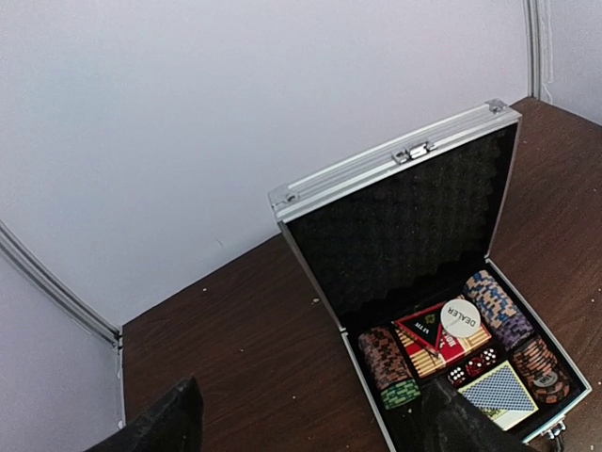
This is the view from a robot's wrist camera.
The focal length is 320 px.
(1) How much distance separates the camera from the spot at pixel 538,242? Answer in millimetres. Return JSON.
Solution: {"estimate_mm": 371}
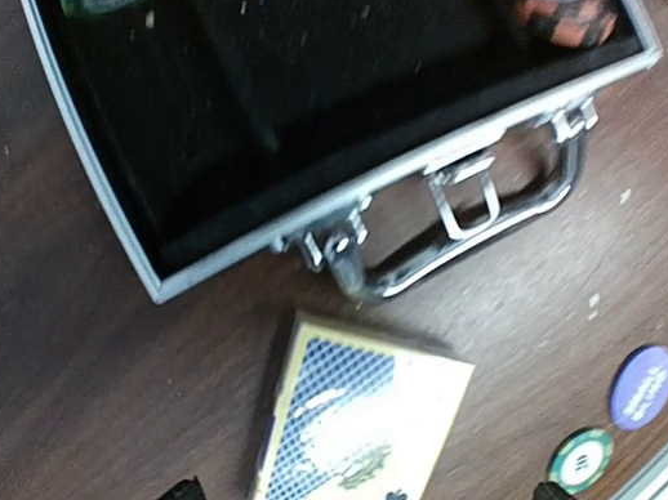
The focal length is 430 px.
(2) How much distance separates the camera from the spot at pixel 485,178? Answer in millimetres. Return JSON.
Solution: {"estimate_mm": 157}
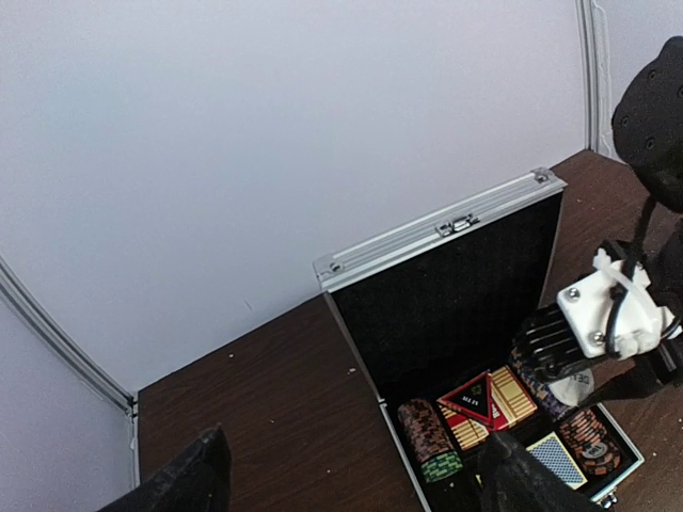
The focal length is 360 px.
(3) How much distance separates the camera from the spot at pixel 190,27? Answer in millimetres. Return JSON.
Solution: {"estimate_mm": 349}
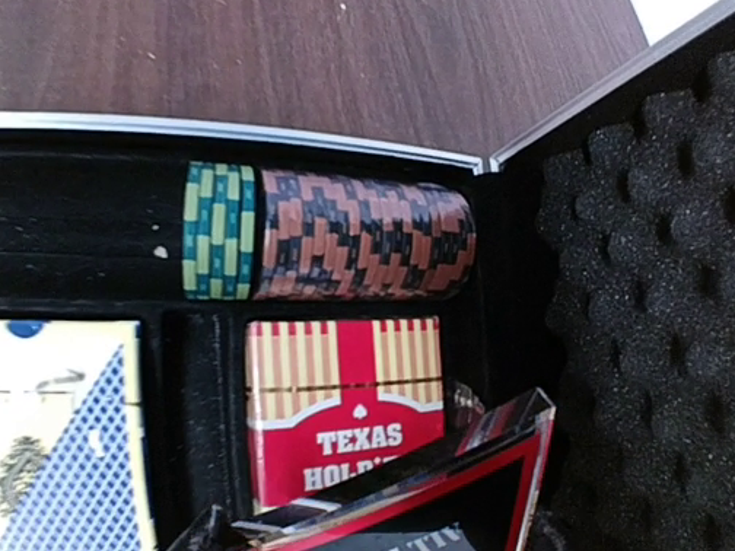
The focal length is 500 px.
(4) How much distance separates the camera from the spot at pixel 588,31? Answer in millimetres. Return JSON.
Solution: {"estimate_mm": 293}
